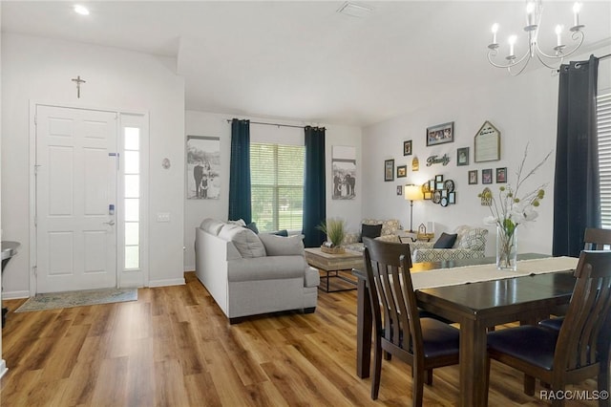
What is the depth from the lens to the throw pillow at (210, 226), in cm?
476.2
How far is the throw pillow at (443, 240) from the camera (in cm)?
493.8
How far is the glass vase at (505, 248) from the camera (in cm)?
254.9
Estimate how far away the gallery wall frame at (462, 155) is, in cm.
549.6
